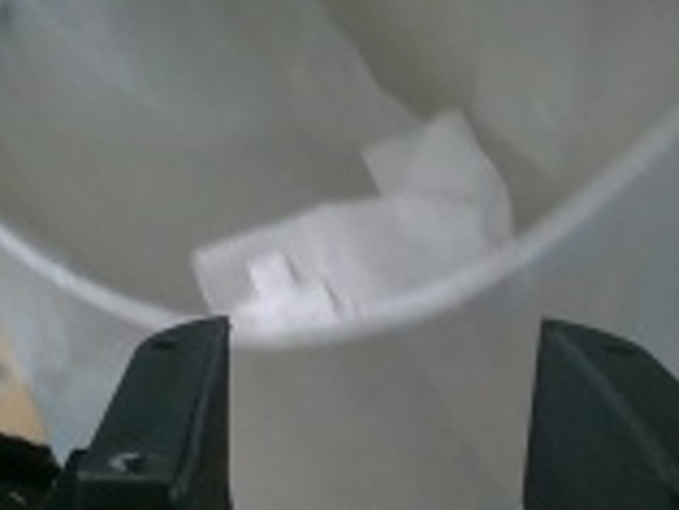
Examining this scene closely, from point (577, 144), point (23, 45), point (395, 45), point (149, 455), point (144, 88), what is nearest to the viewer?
point (149, 455)

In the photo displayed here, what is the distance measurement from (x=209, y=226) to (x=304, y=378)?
0.159 meters

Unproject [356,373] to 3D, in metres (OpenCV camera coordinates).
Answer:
(0.003, 0.021, 0.167)

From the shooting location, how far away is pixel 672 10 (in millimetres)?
267

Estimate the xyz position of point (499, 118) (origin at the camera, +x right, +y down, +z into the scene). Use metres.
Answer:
(0.055, -0.047, 0.337)

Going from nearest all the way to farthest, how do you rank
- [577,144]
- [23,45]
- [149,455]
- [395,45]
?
[149,455]
[23,45]
[577,144]
[395,45]

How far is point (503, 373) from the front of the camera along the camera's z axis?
0.180 m

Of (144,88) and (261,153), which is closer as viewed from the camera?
(144,88)

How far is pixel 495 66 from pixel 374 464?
0.182m

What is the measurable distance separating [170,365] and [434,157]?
0.821 feet

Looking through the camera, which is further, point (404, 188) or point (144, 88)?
point (404, 188)

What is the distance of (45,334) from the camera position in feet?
0.638

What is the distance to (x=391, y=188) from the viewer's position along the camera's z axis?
334 mm

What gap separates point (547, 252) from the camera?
6.68 inches

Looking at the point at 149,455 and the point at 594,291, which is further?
the point at 594,291

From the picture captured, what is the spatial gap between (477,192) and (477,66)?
4.5 cm

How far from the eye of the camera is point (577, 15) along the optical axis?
0.964 feet

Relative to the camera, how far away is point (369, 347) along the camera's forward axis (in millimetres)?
164

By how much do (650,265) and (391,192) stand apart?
149 mm

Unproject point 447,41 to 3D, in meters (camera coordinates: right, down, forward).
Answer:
(0.037, -0.074, 0.337)

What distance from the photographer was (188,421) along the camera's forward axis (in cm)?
7.8

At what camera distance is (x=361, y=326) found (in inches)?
6.34

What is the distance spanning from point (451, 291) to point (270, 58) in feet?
0.567
